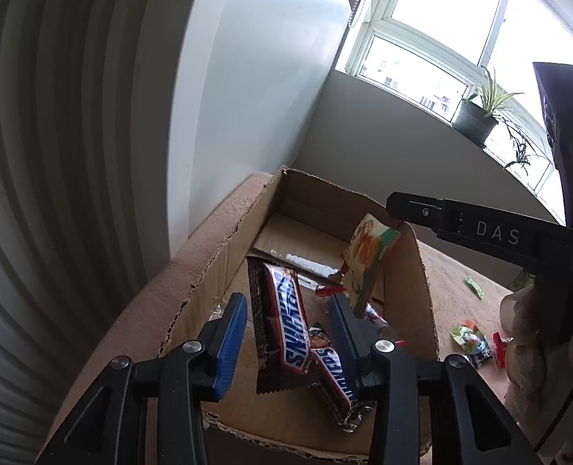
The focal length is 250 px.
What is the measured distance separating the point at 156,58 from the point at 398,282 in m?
0.289

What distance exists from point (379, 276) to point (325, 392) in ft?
0.554

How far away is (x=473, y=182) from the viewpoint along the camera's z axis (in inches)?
26.09

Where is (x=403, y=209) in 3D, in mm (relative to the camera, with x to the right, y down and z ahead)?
(73, -14, 144)

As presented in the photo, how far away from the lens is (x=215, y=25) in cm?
11.8

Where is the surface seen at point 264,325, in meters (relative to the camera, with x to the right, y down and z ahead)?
(-0.010, 0.041, 0.105)

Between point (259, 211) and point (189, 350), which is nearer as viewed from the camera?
point (189, 350)

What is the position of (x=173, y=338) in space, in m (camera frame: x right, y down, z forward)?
(-0.057, 0.054, 0.110)

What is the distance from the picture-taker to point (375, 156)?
737mm

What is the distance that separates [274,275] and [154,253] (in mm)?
161

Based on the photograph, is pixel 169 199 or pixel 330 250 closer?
pixel 169 199

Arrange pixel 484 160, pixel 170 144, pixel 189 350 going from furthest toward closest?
pixel 484 160 > pixel 170 144 > pixel 189 350

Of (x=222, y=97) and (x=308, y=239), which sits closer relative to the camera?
(x=222, y=97)

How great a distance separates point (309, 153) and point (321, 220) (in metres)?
0.550

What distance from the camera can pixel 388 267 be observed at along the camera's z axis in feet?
0.920

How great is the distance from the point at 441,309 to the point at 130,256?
1.281 ft

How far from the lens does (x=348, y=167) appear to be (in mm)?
784

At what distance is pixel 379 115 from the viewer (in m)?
0.662

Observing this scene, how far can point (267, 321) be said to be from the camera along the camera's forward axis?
0.343ft

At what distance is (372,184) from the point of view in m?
0.788

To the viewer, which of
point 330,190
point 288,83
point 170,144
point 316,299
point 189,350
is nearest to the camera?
point 189,350

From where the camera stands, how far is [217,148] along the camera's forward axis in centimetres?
23.8

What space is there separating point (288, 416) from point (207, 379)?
0.110 m
